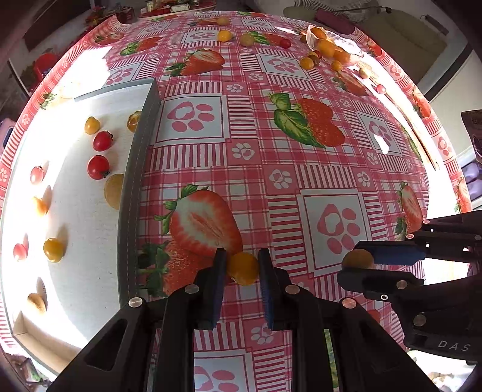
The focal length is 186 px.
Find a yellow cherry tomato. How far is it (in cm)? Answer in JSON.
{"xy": [243, 268], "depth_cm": 11.0}
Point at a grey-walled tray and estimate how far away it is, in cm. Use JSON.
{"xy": [131, 193], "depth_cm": 11.1}
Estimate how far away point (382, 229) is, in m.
0.15
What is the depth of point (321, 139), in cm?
17.3
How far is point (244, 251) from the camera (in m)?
0.13
